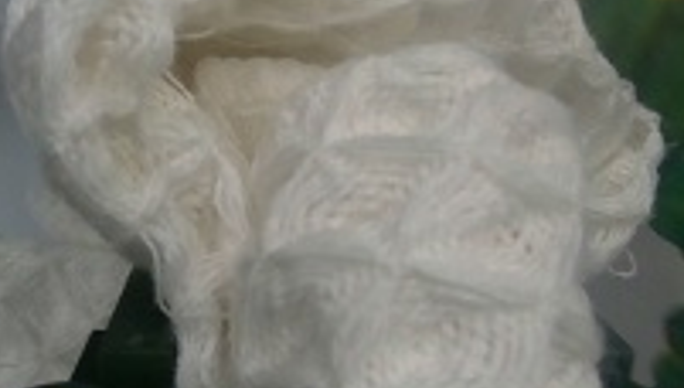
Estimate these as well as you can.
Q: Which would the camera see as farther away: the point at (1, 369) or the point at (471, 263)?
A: point at (1, 369)
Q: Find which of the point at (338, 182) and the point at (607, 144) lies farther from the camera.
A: point at (607, 144)
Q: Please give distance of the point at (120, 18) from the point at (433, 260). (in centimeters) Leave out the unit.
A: 4.1
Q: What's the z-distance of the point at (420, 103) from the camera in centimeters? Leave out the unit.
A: 7.7
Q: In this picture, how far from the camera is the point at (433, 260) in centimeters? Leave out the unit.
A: 6.7
